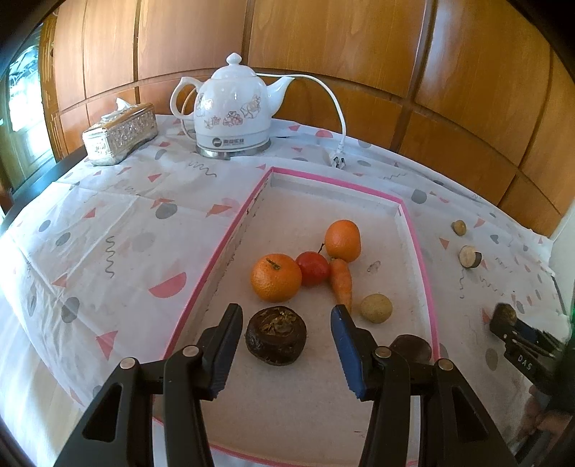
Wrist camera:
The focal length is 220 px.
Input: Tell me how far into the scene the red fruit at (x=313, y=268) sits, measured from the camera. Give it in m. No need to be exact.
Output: 0.18 metres
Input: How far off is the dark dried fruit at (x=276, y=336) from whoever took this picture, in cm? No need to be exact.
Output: 13 centimetres
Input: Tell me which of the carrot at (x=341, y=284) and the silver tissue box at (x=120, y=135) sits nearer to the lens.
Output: the carrot
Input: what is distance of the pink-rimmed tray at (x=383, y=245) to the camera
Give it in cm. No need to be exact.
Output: 24 centimetres
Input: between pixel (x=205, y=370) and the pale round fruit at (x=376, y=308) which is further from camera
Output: the pale round fruit at (x=376, y=308)
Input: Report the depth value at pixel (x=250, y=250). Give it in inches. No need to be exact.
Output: 8 inches
